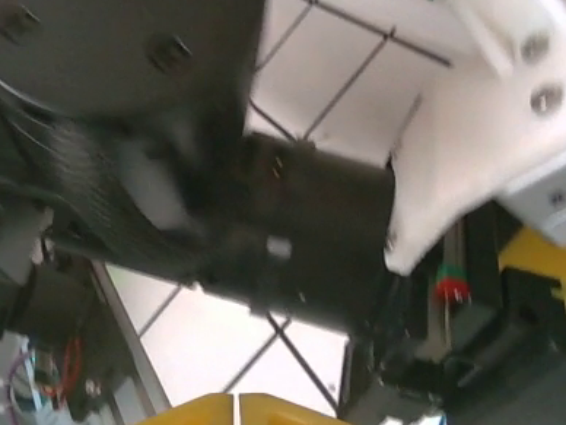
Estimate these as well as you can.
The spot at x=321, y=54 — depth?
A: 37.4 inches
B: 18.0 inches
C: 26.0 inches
B: 18.0 inches
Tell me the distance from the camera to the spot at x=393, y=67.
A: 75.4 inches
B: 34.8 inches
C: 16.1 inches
C: 16.1 inches
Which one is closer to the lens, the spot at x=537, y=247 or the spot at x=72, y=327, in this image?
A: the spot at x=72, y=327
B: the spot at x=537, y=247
B: the spot at x=537, y=247
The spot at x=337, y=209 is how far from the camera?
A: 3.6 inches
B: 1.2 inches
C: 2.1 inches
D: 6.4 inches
D: 6.4 inches
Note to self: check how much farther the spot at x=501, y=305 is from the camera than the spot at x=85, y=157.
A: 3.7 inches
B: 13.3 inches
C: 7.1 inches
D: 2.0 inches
D: 2.0 inches
